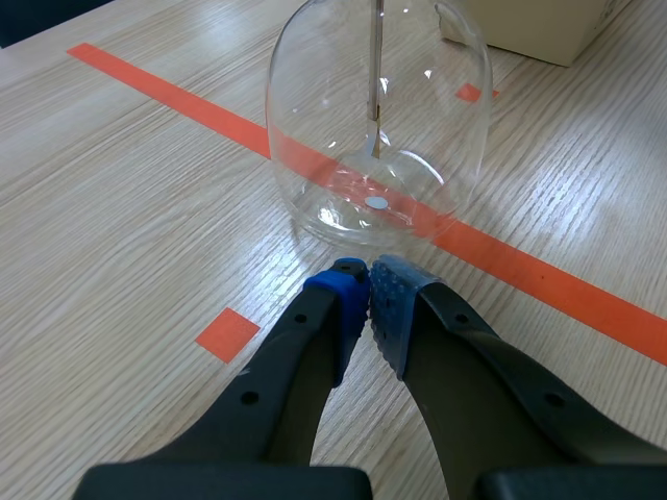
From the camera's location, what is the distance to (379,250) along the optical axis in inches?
7.51

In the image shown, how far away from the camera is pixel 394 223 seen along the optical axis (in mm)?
201

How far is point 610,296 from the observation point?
16.8cm

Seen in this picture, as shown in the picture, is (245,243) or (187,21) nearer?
(245,243)

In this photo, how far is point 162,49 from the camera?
0.34 m

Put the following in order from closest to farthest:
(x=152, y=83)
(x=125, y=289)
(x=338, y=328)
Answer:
(x=338, y=328) → (x=125, y=289) → (x=152, y=83)

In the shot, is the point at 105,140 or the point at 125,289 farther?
the point at 105,140

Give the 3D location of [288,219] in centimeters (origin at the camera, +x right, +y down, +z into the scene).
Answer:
(-2.5, -2.0, 20.9)

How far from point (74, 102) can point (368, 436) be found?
0.31m

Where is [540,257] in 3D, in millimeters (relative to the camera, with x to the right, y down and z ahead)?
(91, 0, 183)

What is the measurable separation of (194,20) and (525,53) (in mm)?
284

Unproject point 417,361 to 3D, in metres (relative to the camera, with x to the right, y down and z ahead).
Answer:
(0.021, 0.026, 0.104)

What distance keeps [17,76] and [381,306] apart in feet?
1.25

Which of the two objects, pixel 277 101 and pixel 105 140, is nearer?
pixel 277 101

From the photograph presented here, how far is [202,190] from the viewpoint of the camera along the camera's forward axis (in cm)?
22.8

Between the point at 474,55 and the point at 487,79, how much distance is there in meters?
0.01

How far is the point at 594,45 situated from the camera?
28.6 cm

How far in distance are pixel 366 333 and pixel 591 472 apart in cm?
12.3

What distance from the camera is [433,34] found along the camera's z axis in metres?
0.14

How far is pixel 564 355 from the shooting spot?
155mm

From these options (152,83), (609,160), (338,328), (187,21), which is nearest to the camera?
(338,328)

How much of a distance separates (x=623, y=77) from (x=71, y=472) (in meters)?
0.36

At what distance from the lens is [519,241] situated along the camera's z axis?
0.19 metres
